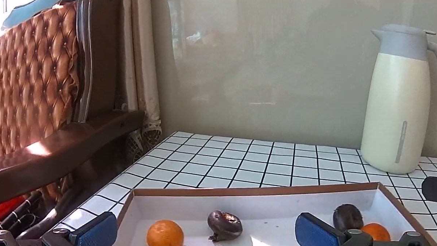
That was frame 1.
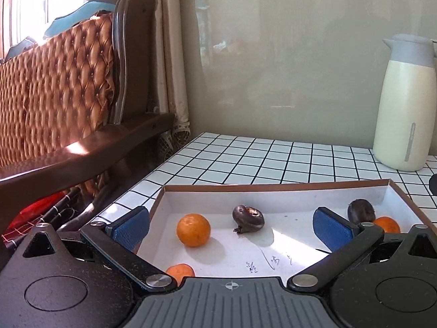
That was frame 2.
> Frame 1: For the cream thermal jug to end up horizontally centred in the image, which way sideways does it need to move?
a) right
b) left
b) left
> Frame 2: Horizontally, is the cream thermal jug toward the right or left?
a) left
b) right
b) right
